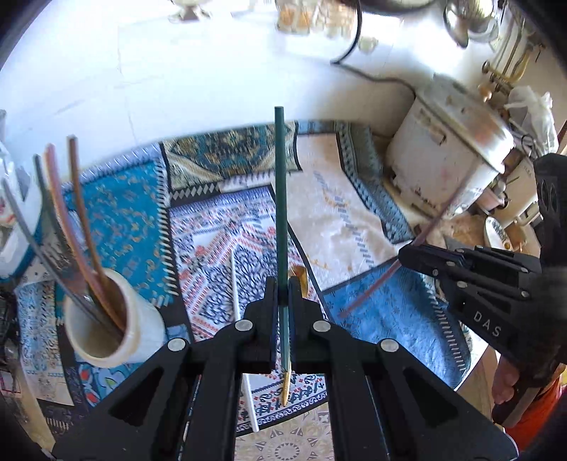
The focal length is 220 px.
nearer of the point at (323, 230) and the point at (380, 304): point at (380, 304)
the point at (410, 295) z-depth (centimetres): 30
farther from lens, the point at (455, 156) or the point at (366, 85): point at (366, 85)
